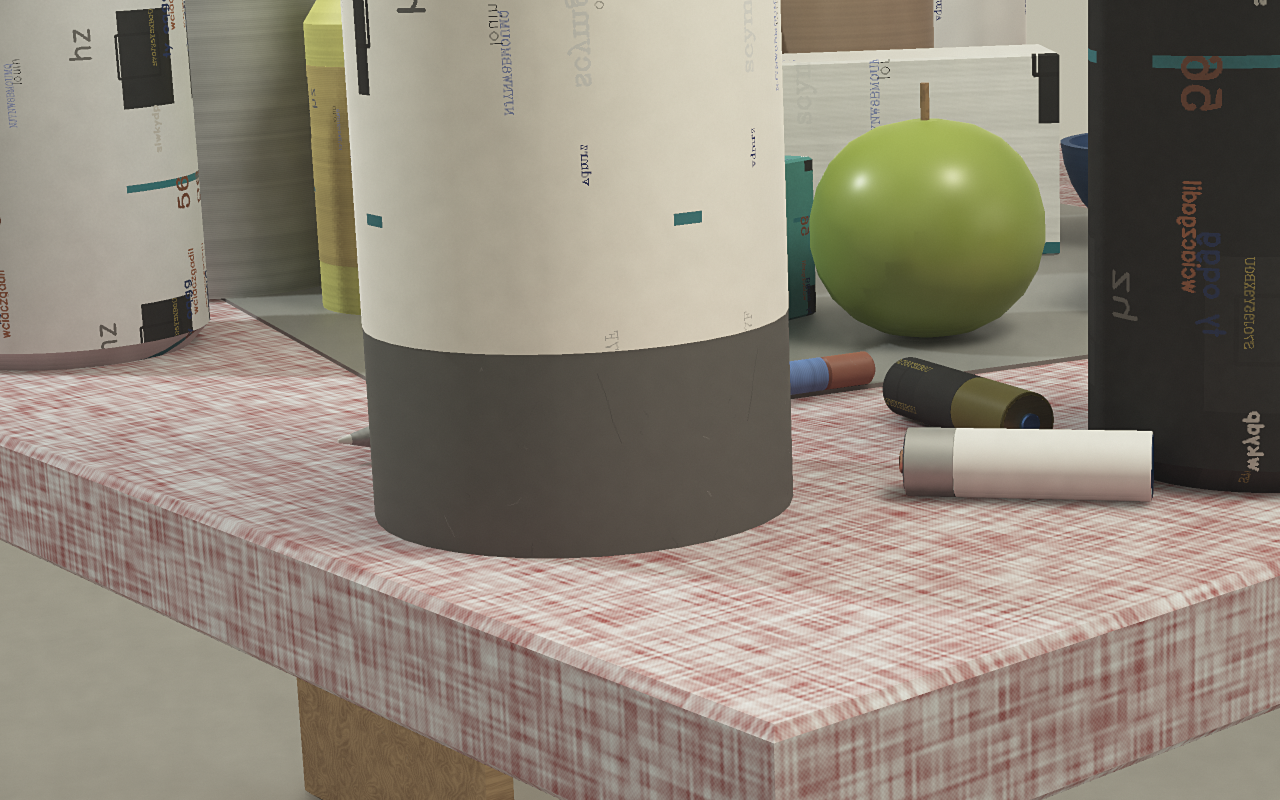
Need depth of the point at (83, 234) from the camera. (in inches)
25.4 inches.
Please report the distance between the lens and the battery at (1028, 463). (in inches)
18.4 inches.
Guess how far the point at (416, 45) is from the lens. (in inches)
17.0 inches.
